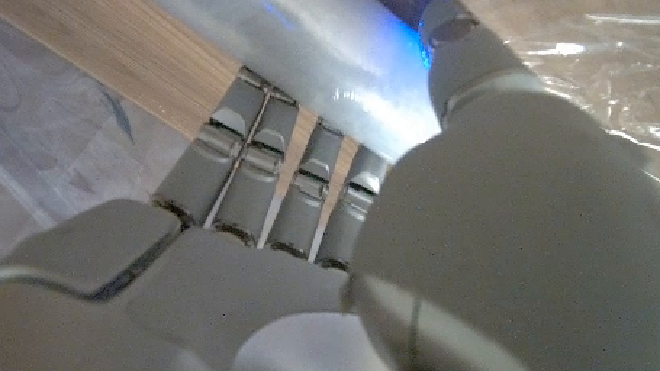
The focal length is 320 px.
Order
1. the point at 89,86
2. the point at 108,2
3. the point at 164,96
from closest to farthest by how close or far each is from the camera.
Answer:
1. the point at 108,2
2. the point at 164,96
3. the point at 89,86

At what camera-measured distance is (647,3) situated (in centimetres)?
10.2

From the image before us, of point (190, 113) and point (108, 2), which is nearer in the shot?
point (108, 2)

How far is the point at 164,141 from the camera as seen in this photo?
36.9cm

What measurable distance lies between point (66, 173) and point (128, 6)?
0.209 m

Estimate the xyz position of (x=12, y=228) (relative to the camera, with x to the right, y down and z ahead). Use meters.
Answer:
(-0.312, 0.039, 0.290)

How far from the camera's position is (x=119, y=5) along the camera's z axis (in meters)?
0.202

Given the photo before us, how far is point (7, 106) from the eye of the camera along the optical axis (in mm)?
298

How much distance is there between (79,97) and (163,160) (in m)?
0.106

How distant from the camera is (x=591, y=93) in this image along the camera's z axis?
13.3 cm

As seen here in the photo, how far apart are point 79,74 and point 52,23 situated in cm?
7.7

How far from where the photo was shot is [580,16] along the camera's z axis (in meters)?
0.111

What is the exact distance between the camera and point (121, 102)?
35.1cm

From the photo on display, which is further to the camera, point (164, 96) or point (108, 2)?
point (164, 96)

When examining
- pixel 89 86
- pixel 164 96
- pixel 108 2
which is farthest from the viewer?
pixel 89 86

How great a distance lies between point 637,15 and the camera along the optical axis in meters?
0.105

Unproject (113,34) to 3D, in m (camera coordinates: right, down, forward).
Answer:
(-0.170, -0.110, 0.236)

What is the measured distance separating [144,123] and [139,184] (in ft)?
0.222

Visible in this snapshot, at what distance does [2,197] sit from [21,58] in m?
0.136

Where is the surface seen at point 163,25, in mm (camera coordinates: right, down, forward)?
(-111, -99, 203)

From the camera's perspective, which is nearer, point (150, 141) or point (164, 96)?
point (164, 96)

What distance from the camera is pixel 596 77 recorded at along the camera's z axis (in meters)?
0.127

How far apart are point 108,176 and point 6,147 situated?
9.3 cm
